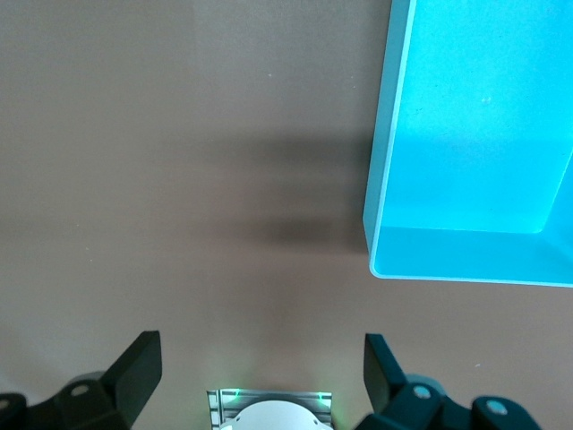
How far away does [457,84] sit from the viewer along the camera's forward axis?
355mm

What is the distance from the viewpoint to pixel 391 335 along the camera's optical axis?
1.607 ft

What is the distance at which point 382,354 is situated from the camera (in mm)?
127

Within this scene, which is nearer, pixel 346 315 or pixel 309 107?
pixel 309 107

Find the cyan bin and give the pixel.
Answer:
[385, 198]

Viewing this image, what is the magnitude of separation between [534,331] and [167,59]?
58.4cm

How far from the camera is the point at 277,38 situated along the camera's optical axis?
1.130 feet

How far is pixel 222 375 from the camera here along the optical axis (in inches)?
20.94

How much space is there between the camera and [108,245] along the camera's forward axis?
44.4cm

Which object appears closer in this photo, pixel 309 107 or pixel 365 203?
pixel 309 107

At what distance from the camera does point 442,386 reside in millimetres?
528

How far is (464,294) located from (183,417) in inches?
19.02

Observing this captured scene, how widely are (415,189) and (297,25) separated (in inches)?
8.60

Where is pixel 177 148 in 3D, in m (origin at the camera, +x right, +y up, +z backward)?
(-0.126, 0.077, -0.391)

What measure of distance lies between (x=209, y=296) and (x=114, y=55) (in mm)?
306

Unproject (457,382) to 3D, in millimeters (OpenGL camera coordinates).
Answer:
(258, -252, -523)

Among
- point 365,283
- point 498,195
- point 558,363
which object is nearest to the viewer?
point 498,195

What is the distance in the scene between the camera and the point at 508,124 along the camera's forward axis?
36.9 cm
